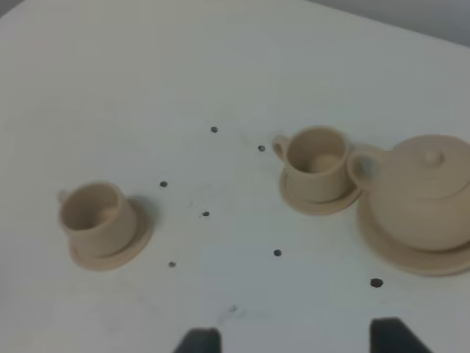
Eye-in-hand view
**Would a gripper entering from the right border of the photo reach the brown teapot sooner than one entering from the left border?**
yes

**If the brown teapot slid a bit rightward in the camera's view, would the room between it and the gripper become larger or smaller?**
larger

